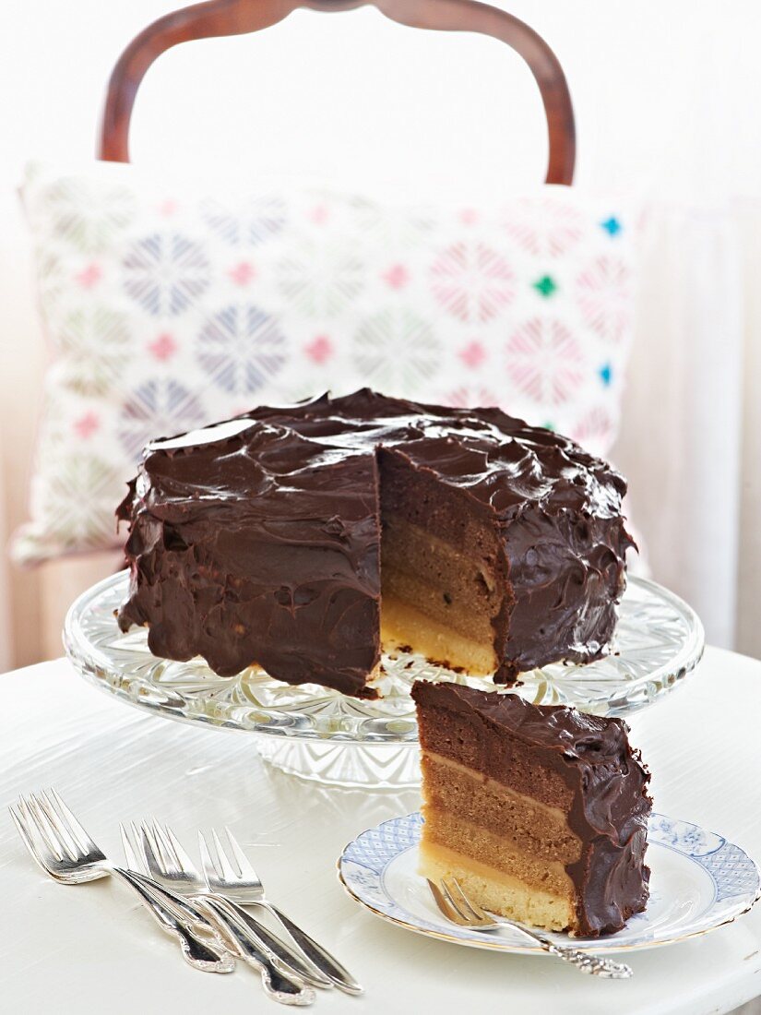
Query: Which is the closer of the two, the geometric print cushion @ column 303, row 315 or the silver fork @ column 92, row 865?
Result: the silver fork
Query: So how long's the chocolate cake @ column 374, row 535?
Result: ~248 mm
Query: In the real world, how long is the geometric print cushion @ column 303, row 315?
Result: ~392 mm
